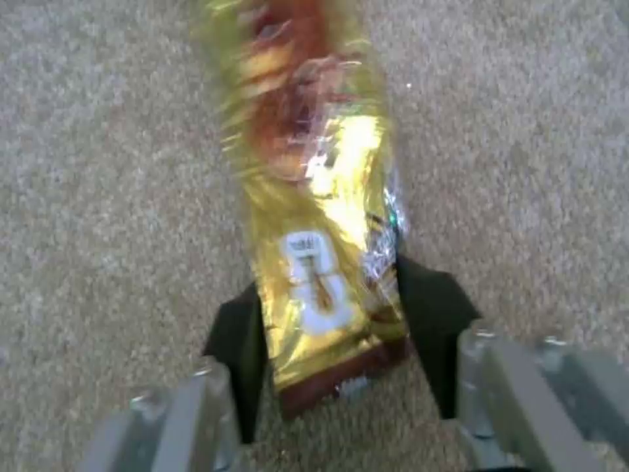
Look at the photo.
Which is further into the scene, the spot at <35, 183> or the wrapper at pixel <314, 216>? spot at <35, 183>
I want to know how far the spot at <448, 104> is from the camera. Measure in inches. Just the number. 5.6
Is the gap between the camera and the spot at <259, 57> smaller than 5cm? No
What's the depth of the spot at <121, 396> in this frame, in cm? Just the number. 11.4
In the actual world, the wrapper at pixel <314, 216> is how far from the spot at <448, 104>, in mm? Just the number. 82
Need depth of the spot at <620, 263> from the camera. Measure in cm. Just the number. 12.0
